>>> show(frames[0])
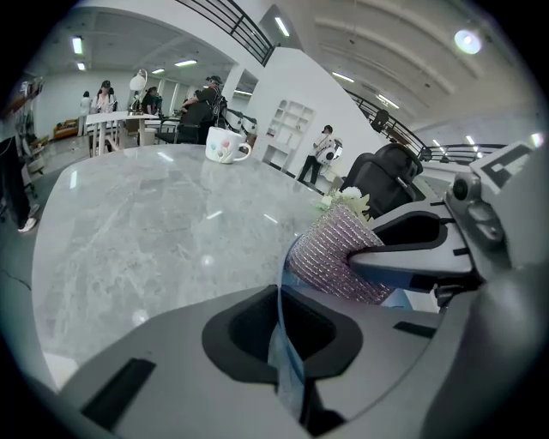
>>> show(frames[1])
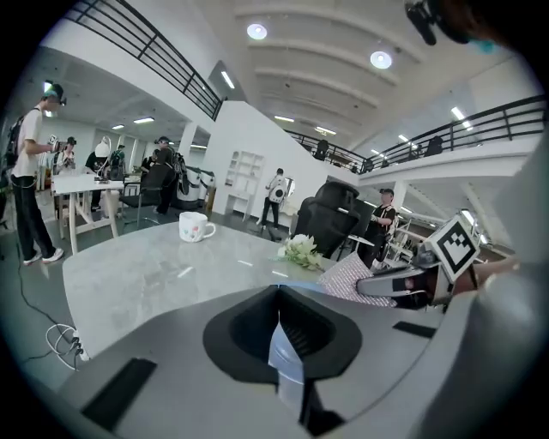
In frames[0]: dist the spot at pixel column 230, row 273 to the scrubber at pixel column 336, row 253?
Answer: 106 millimetres.
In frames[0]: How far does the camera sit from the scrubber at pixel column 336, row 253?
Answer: 113 millimetres.
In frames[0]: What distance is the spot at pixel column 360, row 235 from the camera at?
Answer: 105 millimetres.
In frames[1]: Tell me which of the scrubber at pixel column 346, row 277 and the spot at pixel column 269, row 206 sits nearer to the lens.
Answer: The scrubber at pixel column 346, row 277.
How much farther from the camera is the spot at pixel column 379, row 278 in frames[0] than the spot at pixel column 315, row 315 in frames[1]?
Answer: 25 millimetres.
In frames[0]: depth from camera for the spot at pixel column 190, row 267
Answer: 107 millimetres.
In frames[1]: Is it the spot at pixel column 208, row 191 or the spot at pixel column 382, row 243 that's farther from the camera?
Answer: The spot at pixel column 208, row 191.
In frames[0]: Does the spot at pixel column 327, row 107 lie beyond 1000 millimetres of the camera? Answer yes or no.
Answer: Yes.
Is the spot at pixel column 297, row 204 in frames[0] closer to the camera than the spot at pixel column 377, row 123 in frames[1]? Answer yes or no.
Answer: Yes.
